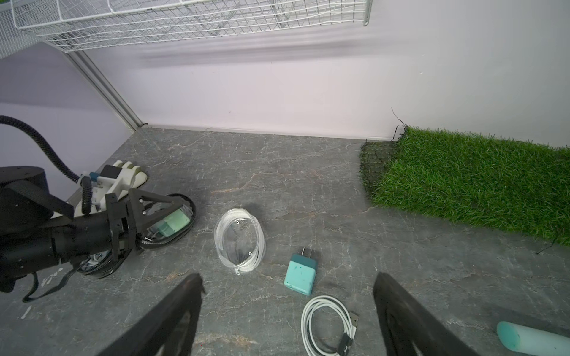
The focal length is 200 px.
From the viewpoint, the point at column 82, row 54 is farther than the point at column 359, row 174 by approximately 5 in.
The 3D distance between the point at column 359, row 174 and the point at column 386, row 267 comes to 7 in.
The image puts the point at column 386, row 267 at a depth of 12 in.
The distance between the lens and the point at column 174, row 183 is 20 in.
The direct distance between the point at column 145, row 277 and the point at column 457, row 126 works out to 26 in.
